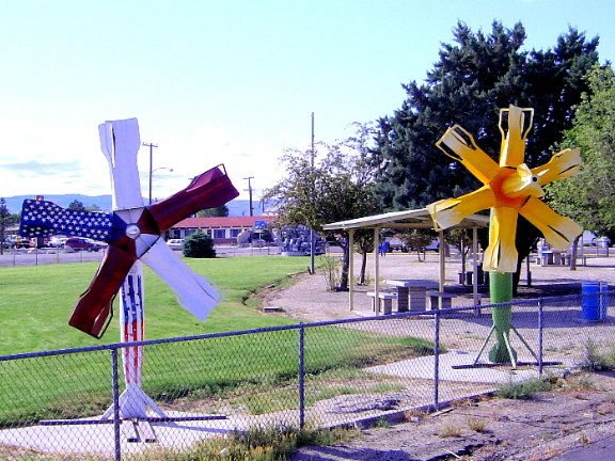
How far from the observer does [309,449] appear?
25.8 feet

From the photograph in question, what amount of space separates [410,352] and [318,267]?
29260 mm

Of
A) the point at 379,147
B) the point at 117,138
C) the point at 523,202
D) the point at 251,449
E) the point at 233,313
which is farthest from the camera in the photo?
the point at 379,147

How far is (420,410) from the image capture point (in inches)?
373

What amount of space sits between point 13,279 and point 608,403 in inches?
1161

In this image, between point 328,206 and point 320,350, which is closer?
point 320,350

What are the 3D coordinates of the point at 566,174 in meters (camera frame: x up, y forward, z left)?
(0.96, 12.63, -4.44)

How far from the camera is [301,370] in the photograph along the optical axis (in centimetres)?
833

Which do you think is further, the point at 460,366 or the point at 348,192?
the point at 348,192

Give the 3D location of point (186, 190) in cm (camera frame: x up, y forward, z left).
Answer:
(51, 951, 153)

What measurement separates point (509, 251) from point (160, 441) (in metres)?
6.63

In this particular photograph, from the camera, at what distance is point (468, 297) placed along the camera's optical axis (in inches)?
1052

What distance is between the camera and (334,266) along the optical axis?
33.3 metres

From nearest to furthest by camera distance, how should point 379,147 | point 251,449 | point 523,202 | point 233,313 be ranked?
point 251,449, point 523,202, point 233,313, point 379,147

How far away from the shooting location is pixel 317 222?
31.9 metres

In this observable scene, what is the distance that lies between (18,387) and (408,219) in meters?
12.9

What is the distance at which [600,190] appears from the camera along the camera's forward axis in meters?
20.9

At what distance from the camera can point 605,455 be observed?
304 inches

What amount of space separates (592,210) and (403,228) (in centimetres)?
597

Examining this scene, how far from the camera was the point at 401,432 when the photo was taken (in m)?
8.62

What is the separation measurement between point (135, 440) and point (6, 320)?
11287mm

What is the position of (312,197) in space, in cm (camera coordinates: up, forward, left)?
(140, 3215, -21)

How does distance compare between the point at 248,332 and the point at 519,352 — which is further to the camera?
the point at 519,352
